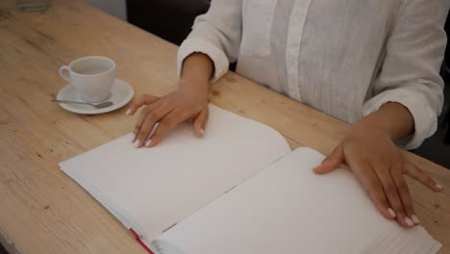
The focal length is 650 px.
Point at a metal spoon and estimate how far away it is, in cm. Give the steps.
Position in the image: (87, 103)
Edge pixels: (52, 100), (111, 105)
Size in the image = √((111 - 52)² + (105 - 100)²) = 59 px
Physical size ≈ 11.1 cm
Depth = focal length × physical size / size in the image = 650 × 11.1 / 59 = 122.3 cm
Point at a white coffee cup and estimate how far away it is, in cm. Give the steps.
Position in the image: (90, 77)
Edge pixels: (60, 69), (113, 82)
Size in the image = √((113 - 60)² + (82 - 69)²) = 55 px
Physical size ≈ 10.4 cm
Depth = focal length × physical size / size in the image = 650 × 10.4 / 55 = 122.9 cm
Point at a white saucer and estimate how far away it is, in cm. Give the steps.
Position in the image: (114, 97)
Edge pixels: (60, 103), (134, 93)
Size in the image = √((134 - 60)² + (103 - 93)²) = 75 px
Physical size ≈ 14.6 cm
Depth = focal length × physical size / size in the image = 650 × 14.6 / 75 = 126.5 cm
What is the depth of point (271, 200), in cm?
98.0
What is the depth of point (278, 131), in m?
1.167
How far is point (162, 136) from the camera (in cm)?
112.1
